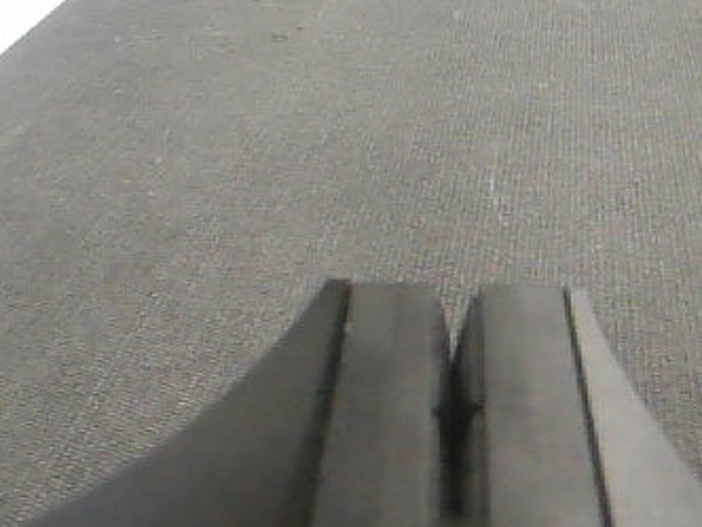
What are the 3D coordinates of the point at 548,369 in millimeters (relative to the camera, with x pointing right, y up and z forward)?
(19, -10, 101)

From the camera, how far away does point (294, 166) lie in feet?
1.31

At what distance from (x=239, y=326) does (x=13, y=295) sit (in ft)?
0.24

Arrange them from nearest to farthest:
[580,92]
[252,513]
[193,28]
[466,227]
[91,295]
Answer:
[252,513], [91,295], [466,227], [580,92], [193,28]

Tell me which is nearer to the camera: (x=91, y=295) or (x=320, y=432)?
(x=320, y=432)

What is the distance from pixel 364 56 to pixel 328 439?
0.41m

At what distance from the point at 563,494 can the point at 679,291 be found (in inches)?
10.25

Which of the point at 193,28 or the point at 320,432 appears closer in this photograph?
the point at 320,432

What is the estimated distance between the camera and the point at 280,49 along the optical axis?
0.49m

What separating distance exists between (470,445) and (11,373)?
241mm

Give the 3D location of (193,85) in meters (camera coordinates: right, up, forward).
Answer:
(-0.070, 0.078, 0.462)

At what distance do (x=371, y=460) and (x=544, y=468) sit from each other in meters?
0.01

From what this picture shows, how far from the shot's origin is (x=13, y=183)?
0.40 metres

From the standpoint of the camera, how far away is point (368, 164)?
0.40m

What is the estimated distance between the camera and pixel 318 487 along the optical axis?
85 millimetres

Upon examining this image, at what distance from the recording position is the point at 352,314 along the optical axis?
4.33 inches

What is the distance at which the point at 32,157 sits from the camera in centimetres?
41.3

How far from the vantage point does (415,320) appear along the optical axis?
108mm

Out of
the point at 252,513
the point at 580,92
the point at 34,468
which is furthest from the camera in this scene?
the point at 580,92

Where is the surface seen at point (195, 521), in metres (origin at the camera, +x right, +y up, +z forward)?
(-0.011, -0.018, 0.076)

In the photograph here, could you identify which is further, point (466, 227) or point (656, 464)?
point (466, 227)

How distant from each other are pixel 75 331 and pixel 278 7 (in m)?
0.26

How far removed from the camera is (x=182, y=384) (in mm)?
302
